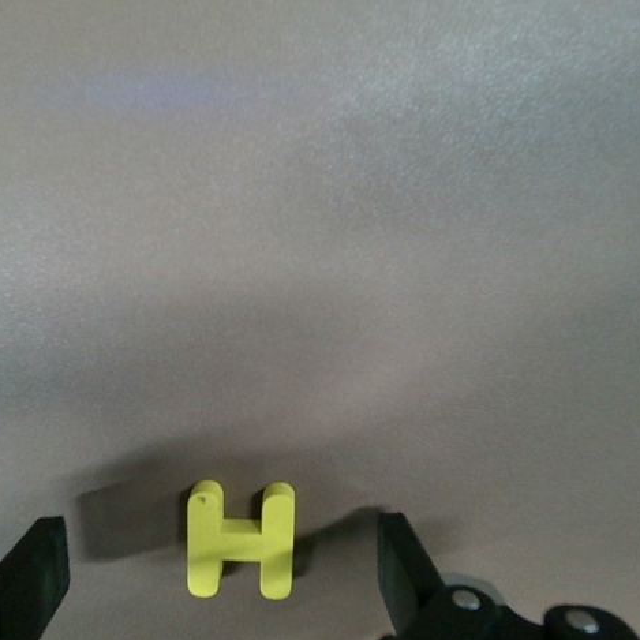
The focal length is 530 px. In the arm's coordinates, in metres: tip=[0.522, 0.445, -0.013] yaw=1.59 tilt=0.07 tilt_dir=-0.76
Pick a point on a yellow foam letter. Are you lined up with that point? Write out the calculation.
Yellow foam letter: at (220, 539)
Spot straight below the gripper: (223, 521)
Gap right in the image ~ 0.001 m
Gap up in the image ~ 0.005 m (measured parallel to the ground, though from here the point appears below the landing spot)
Image right, in the arm's axes = (cos(yaw), sin(yaw)) = (cos(1.59), sin(1.59)) = (-0.019, 1.000)
Image up, in the arm's axes = (-sin(yaw), cos(yaw)) = (-1.000, -0.019)
Move = gap right * image right + gap up * image up = 0.001 * (-0.019, 1.000) + 0.005 * (-1.000, -0.019) = (-0.005, 0.001) m
New position = tip + move = (0.522, 0.445) + (-0.005, 0.001) = (0.517, 0.446) m
Distance to move = sqrt((-0.005)**2 + 0.001**2) = 0.005 m
Lined up (within 0.02 m)? 0.005 < 0.02, so yes
